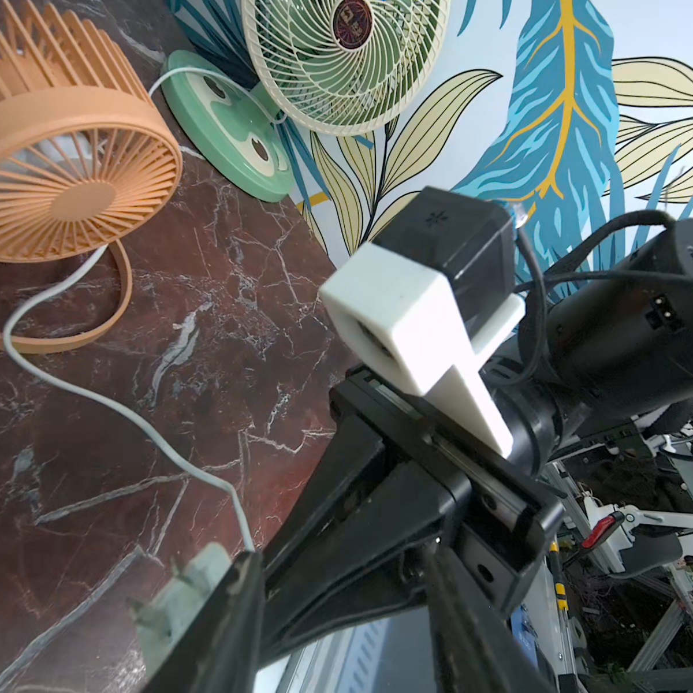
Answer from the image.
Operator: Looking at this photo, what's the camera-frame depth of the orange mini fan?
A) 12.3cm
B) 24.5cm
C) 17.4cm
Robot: C)
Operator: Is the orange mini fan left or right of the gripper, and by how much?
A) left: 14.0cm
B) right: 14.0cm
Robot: A)
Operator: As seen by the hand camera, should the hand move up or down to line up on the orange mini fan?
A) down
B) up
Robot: B)
